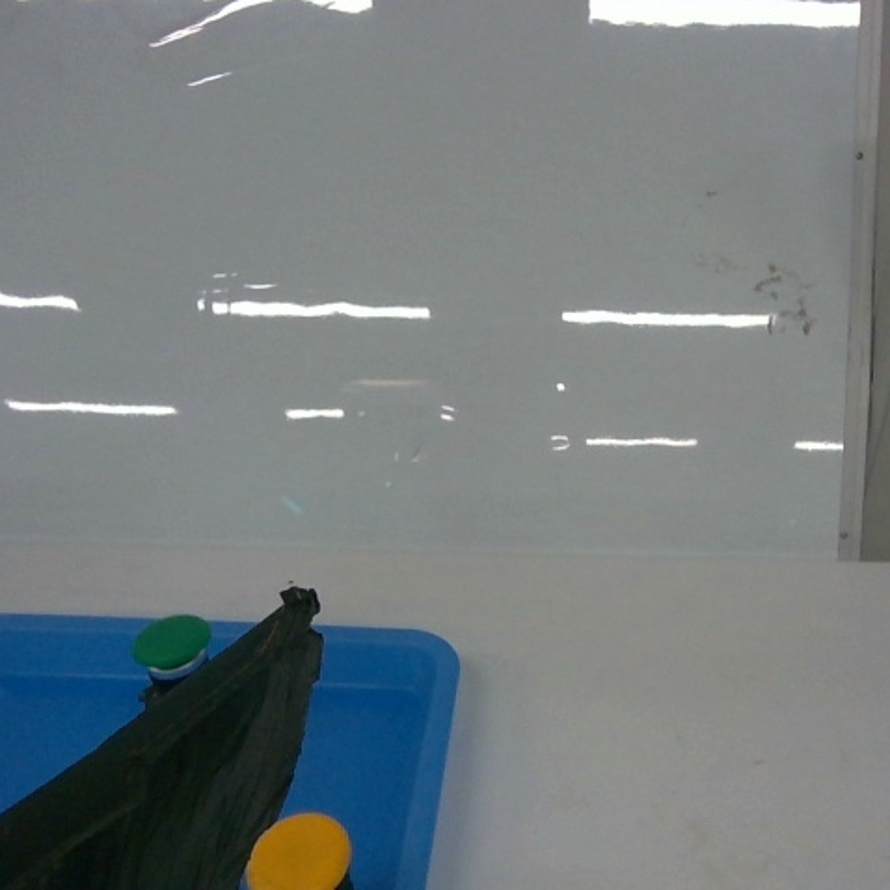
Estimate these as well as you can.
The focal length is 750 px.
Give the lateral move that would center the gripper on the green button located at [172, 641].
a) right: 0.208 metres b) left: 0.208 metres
b)
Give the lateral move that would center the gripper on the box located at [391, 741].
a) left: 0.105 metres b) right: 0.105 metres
a)
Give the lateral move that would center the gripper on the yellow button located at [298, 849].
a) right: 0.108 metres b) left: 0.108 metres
b)
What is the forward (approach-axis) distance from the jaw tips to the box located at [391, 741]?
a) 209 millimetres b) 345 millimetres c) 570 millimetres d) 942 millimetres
a)
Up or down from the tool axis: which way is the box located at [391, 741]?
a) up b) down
b)
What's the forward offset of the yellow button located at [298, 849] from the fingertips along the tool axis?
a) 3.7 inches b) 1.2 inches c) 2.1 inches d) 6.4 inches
a)
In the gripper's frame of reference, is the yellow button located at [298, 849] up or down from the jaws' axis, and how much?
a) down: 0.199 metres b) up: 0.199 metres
a)
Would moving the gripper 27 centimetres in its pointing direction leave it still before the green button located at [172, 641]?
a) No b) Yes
a)
